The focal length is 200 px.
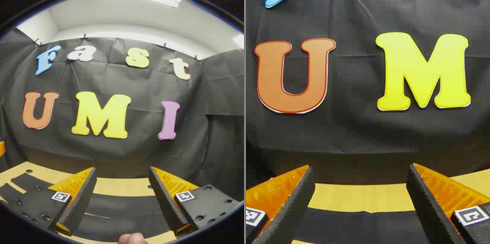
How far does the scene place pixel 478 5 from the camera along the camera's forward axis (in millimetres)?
537

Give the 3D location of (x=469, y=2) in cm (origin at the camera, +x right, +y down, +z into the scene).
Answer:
(41.1, -51.1, 53.4)

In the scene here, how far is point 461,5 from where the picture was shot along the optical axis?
0.535 metres

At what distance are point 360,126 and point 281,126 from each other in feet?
0.869

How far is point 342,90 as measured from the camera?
0.582 meters

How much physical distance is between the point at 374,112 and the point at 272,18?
53.5 cm

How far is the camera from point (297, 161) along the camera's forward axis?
0.632 m

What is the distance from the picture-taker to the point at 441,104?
0.589m

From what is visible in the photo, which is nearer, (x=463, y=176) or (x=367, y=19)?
(x=367, y=19)

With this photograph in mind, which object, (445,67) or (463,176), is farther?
(463,176)

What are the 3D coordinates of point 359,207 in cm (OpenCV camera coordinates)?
(-2.3, 29.4, 52.8)

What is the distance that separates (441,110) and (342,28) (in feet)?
1.464

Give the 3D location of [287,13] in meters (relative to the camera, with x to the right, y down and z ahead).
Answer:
(-0.292, -0.430, 0.536)

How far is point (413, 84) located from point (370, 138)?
238 mm

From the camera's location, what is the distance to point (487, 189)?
560mm

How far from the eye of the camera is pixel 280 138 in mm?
603

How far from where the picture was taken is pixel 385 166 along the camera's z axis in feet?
2.103

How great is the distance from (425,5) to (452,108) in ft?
1.385

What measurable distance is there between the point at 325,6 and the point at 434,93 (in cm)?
50.2

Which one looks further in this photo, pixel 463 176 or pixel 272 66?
pixel 463 176

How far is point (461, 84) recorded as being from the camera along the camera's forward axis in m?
0.580
